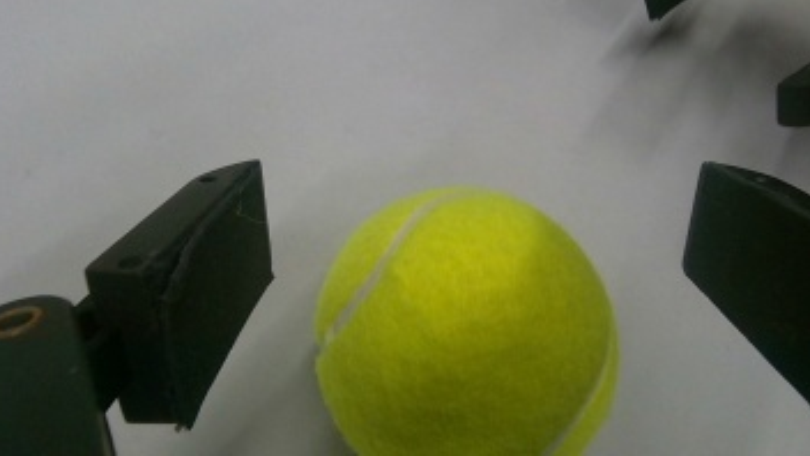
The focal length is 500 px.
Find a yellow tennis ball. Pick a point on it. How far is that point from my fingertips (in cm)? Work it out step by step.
Where the fingertips would meet: pixel (471, 208), depth ≈ 11.2 cm
Yellow tennis ball: pixel (468, 358), depth ≈ 8.2 cm
Ahead = object depth - fingertip depth = 8.2 - 11.2 = -3.0 cm
Right of the fingertips ≈ -0.3 cm
Down from the fingertips ≈ 2.3 cm
Total distance = √(ahead² + right² + down²) = √((-3.0)² + (-0.3)² + 2.3²) = 3.8 cm
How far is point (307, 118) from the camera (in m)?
0.170
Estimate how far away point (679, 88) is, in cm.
22.8
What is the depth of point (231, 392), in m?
0.125
